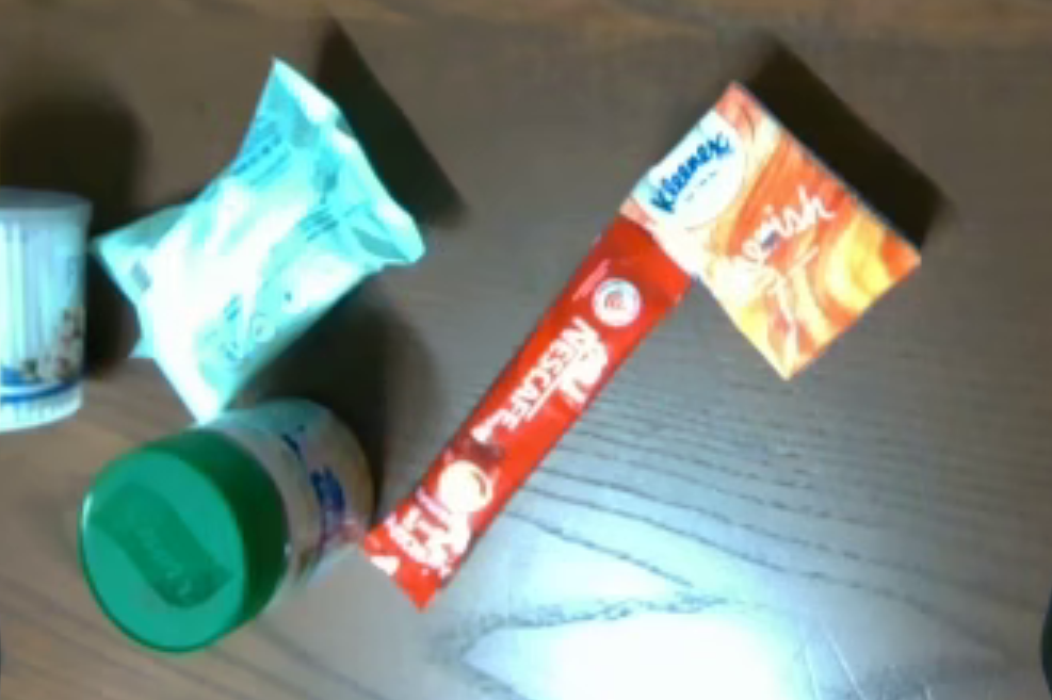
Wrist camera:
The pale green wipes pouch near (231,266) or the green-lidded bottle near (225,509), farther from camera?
I think the pale green wipes pouch.
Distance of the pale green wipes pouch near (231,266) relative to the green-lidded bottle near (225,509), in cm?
roughly 9.3 cm
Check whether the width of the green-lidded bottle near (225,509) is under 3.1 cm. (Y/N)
N
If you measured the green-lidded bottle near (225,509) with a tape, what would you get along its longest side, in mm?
Looks like 97 mm.
